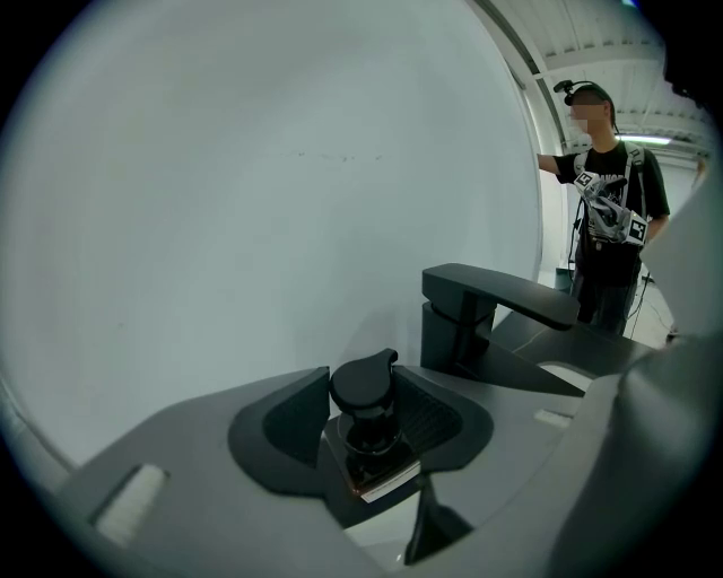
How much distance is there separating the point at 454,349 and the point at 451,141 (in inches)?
9.26

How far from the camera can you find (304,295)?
124mm

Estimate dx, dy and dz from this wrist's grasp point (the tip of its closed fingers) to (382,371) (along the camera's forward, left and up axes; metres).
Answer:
(-0.017, -0.003, 0.004)

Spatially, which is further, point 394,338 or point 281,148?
point 394,338

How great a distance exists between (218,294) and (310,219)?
0.270 feet

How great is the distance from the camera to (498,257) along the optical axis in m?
0.262

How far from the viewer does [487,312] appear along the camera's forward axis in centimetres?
9.5

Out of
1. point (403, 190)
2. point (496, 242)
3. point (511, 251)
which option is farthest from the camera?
point (511, 251)

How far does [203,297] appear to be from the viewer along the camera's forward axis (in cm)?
9.1

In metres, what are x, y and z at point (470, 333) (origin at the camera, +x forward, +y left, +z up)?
(0.096, -0.069, -0.030)

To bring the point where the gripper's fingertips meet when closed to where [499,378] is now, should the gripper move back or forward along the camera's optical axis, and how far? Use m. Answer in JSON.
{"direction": "back", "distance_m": 0.027}

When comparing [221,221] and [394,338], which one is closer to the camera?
[221,221]

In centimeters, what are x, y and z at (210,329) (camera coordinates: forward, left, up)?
(9.6, 10.8, -3.0)

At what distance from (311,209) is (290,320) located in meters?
0.084

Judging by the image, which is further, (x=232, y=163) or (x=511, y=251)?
(x=511, y=251)

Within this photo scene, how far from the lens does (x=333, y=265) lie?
0.130 metres

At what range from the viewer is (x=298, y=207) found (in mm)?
108

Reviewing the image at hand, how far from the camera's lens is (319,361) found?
0.142 meters

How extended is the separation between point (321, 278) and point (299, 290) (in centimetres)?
1.9

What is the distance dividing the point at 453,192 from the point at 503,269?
214 millimetres

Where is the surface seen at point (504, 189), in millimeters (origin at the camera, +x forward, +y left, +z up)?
(238, -265, 184)

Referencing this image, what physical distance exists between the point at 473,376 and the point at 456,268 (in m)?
0.076

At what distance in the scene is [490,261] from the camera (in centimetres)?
24.8

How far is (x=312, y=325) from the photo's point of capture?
0.132 metres

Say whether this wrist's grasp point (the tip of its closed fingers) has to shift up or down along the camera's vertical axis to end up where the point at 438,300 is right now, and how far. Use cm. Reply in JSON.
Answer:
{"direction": "up", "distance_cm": 4.4}

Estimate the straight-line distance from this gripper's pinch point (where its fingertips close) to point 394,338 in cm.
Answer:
7.1

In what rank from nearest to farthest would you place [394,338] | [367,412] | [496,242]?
1. [367,412]
2. [394,338]
3. [496,242]
